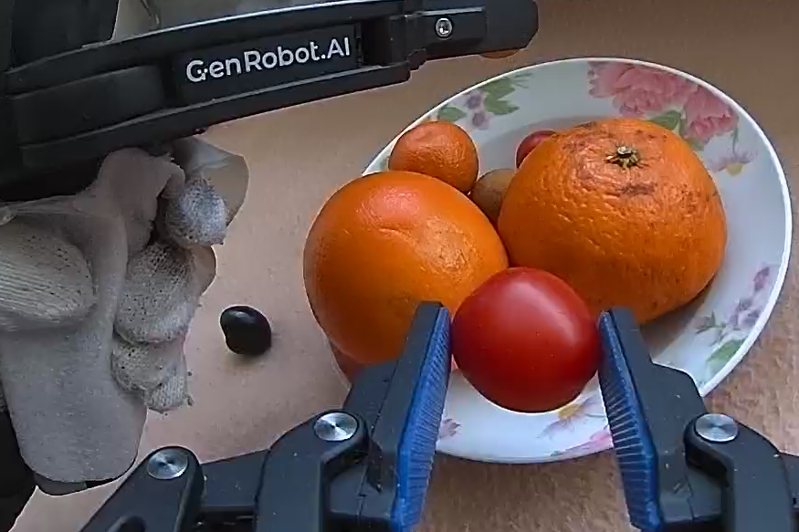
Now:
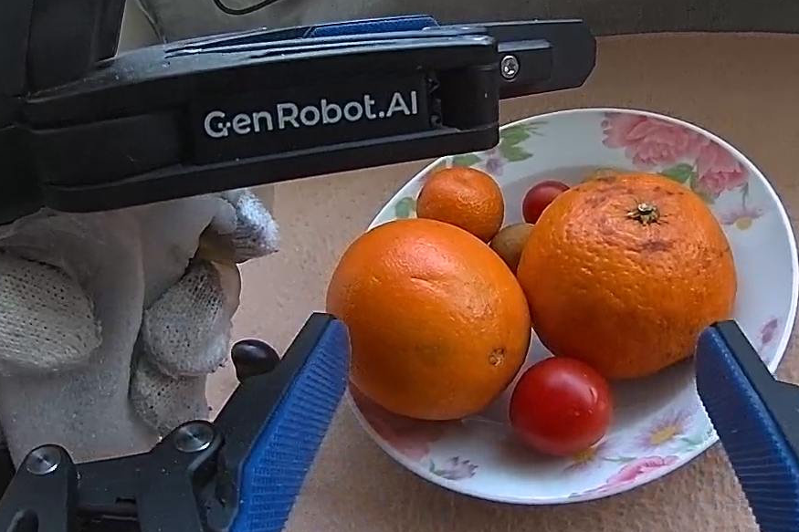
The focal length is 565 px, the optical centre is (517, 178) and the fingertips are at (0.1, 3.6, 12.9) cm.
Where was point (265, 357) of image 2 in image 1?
[254, 323]
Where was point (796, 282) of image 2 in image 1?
[789, 230]
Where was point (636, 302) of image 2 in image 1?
[617, 249]
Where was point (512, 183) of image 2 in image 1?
[499, 136]
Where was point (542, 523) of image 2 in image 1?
[529, 484]
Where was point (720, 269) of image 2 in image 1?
[707, 214]
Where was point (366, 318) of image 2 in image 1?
[337, 271]
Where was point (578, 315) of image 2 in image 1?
[556, 263]
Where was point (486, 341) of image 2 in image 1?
[459, 292]
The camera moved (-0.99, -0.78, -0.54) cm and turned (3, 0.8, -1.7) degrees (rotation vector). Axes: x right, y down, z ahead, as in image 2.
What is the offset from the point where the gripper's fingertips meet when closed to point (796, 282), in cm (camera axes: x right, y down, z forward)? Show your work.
Match in image 1: (789, 230)
Lens distortion: too large to triangulate
Depth ≈ 16.9 cm
Right of the camera ≈ 9.3 cm
Down from the camera ≈ 3.5 cm
Offset = (right, down, depth) − fingertips = (9.3, 3.5, 16.9) − (0.1, 3.6, 12.9) = (9.2, -0.1, 4.0) cm
If I closed now, would that point be between the fingertips? no
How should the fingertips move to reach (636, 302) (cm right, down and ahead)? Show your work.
Match in image 1: (617, 249)
Lens distortion: too large to triangulate
Depth ≈ 16.1 cm
Right of the camera ≈ 3.5 cm
Down from the camera ≈ 3.7 cm
Offset = (right, down, depth) − fingertips = (3.5, 3.7, 16.1) − (0.1, 3.6, 12.9) = (3.4, 0.1, 3.2) cm
If I closed now, would that point be between the fingertips? no
